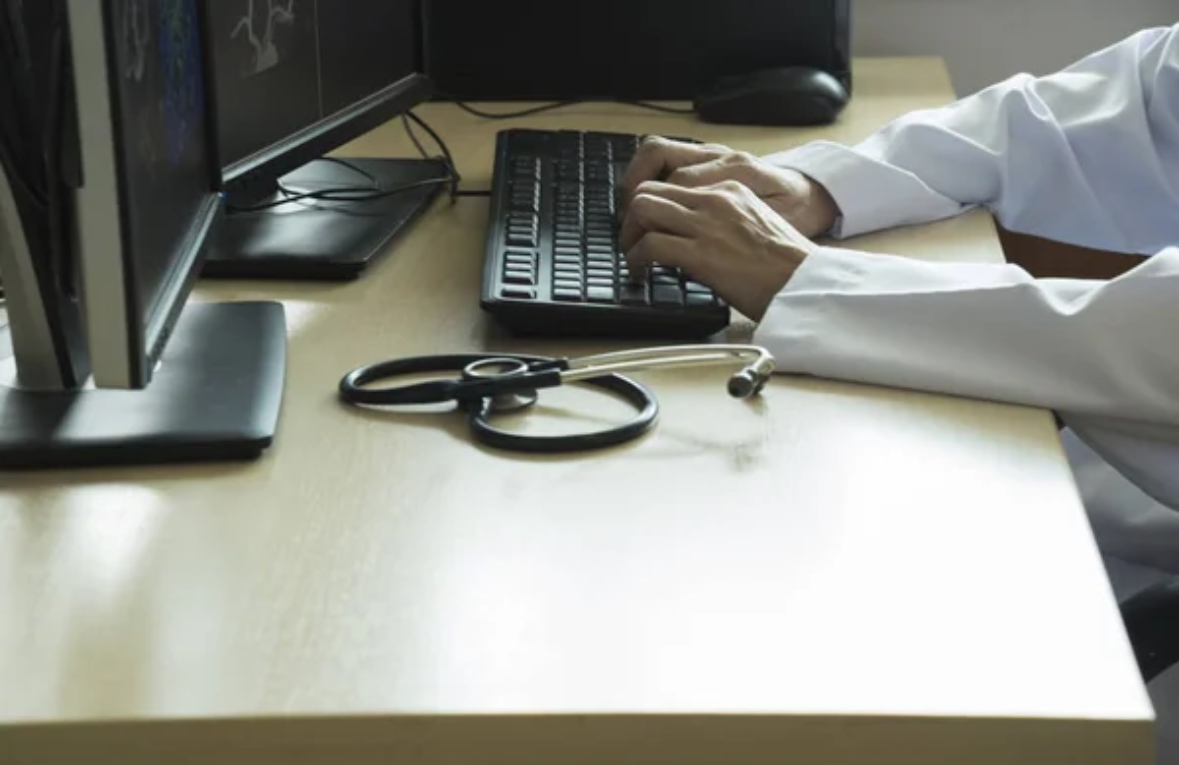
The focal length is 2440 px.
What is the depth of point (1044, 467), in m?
1.380
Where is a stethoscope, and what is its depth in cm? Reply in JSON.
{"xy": [541, 372], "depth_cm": 144.3}
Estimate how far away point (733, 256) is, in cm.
159.9
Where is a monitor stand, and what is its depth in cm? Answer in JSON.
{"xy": [321, 223], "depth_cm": 178.6}
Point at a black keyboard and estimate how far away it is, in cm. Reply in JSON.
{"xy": [576, 246], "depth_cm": 166.7}
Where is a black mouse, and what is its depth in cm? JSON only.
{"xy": [775, 99], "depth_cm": 219.3}
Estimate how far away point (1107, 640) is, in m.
1.204
